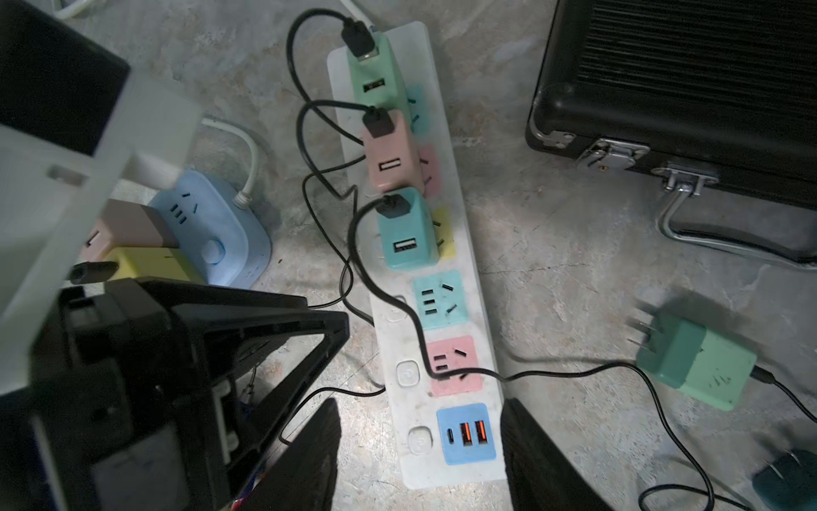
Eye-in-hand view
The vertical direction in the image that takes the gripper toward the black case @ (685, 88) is up.
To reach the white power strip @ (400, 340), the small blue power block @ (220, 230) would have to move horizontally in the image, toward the right.
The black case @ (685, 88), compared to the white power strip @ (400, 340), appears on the right side in the image.
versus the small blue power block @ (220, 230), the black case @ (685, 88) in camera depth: closer
